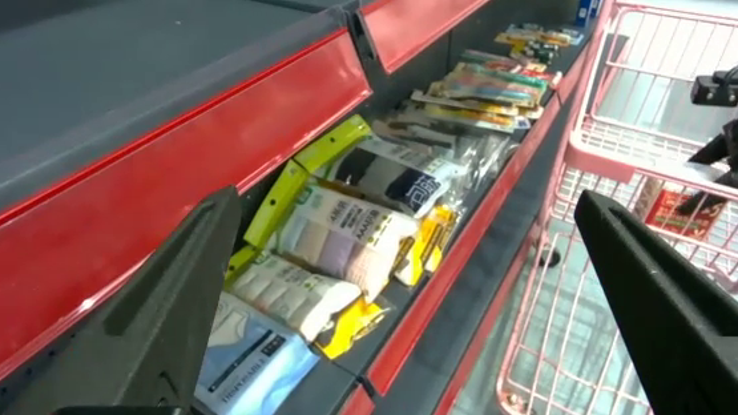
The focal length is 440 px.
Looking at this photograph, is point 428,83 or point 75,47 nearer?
point 75,47

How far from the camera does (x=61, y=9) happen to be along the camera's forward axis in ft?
0.898

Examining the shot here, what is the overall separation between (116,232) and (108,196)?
0.013 m

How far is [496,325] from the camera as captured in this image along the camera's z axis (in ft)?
3.730

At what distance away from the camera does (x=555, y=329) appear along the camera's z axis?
1155 mm

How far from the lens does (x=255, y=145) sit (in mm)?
202

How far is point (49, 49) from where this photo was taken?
0.220m

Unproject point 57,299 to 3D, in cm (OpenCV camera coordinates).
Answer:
(-10.6, 3.2, 15.0)

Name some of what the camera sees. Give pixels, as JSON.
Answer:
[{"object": "cart", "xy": [618, 135]}]

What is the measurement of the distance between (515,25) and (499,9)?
0.096 meters

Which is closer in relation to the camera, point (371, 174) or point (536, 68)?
point (371, 174)

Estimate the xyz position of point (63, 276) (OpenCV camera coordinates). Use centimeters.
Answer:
(-10.5, 2.4, 15.1)

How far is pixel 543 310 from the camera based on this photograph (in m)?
1.196

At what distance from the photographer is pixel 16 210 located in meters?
0.138

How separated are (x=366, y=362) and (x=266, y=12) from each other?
437 millimetres

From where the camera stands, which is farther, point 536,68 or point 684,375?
point 536,68

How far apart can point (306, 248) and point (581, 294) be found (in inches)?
36.57

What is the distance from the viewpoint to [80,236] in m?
0.152
